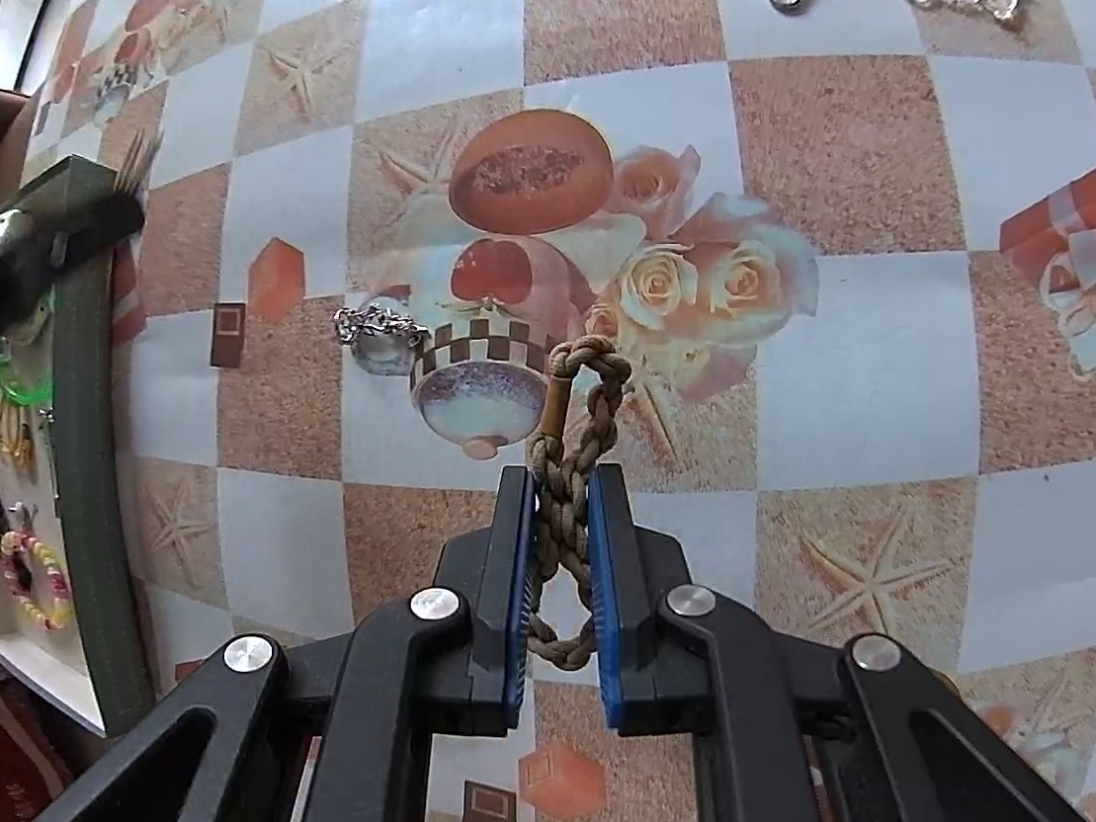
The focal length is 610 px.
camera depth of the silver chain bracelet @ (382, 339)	7.7 in
